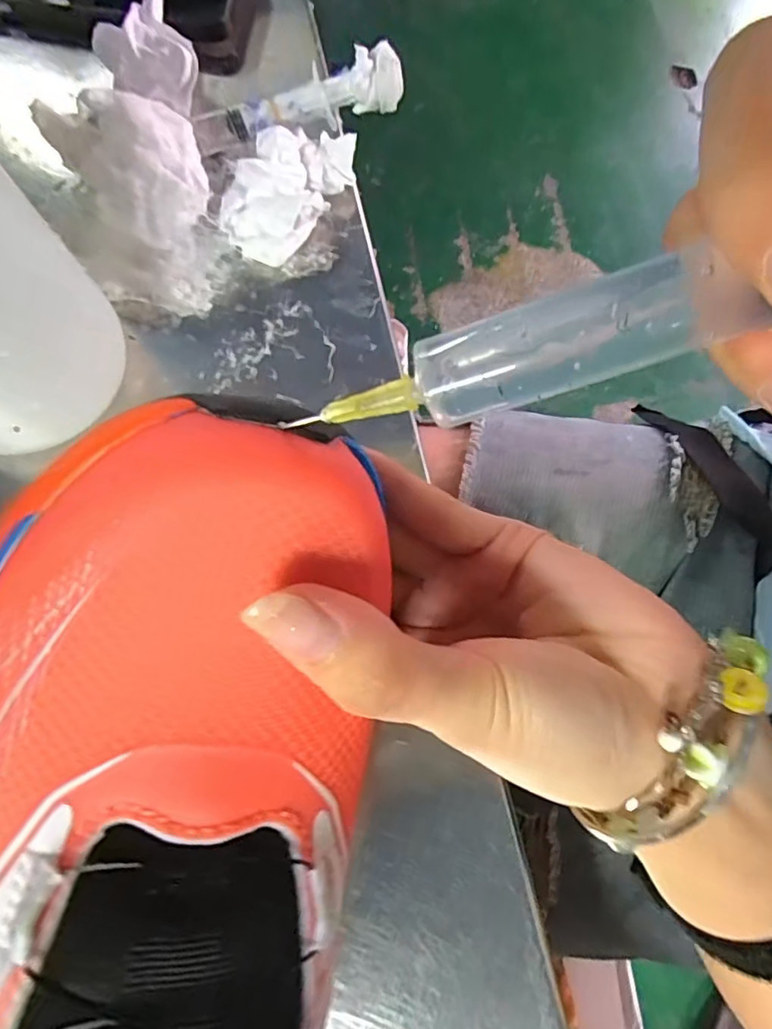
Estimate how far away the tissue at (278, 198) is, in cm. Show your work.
Endpoints: (352, 133), (243, 258)
Physical size ≈ 8.5 cm
Size in pixels = sqrt((352 - 243)^2 + (258 - 133)^2) = 166 px
Focal length ≈ 570 px
Depth = focal length * physical size / size in pixels = 570 * 8.5 / 166 = 29.2 cm
